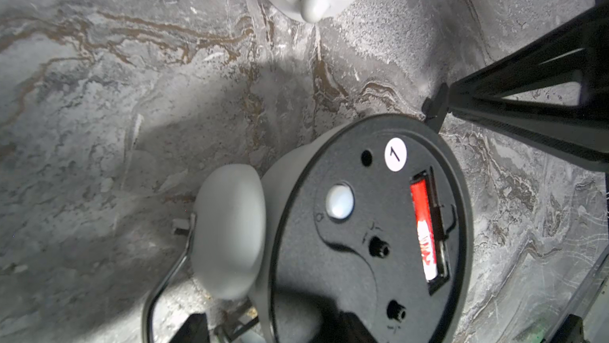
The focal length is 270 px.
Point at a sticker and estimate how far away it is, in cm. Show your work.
Location: (396, 154)
Opposite edges: (395, 137), (395, 171)
Span in pixels = 171 - 137 = 34 px
True span ≈ 1.3 cm
Depth = focal length × true span / span in pixels = 270 × 1.3 / 34 = 10.3 cm
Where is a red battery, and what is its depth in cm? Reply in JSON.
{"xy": [426, 231], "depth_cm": 11.7}
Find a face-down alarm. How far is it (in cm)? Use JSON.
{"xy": [350, 243], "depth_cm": 9.7}
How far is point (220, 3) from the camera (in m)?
0.121
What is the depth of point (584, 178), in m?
0.335
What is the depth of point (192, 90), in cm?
11.7
